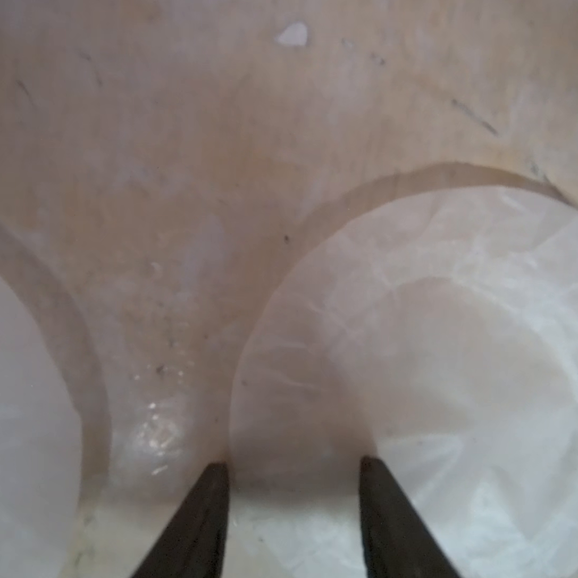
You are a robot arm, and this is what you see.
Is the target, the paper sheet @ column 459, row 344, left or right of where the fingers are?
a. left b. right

b.

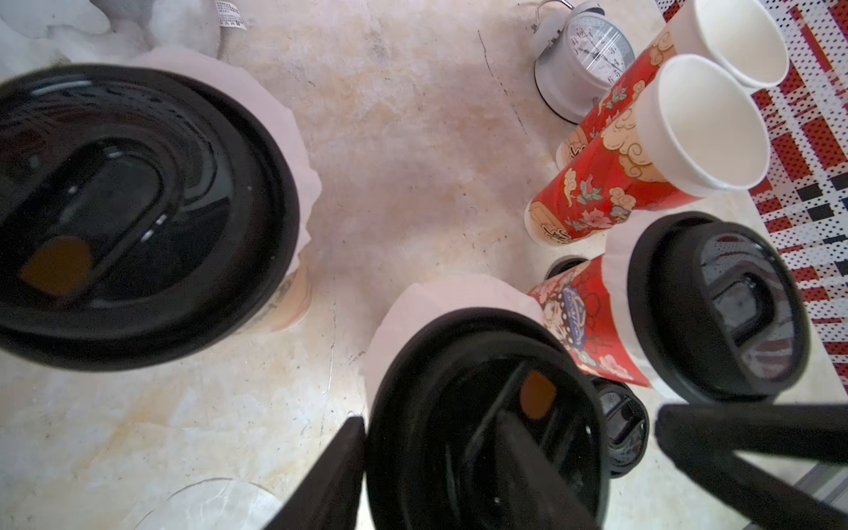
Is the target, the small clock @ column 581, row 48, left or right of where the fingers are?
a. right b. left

a.

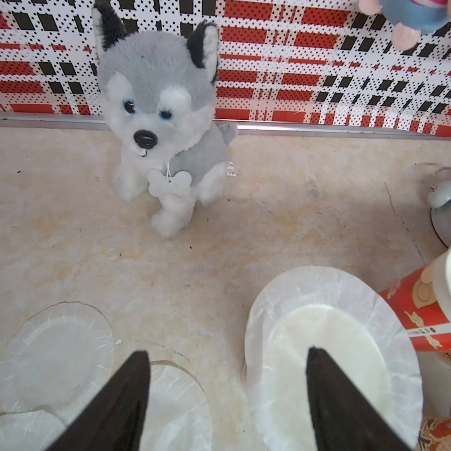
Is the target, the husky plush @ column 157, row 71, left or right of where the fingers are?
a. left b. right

a.

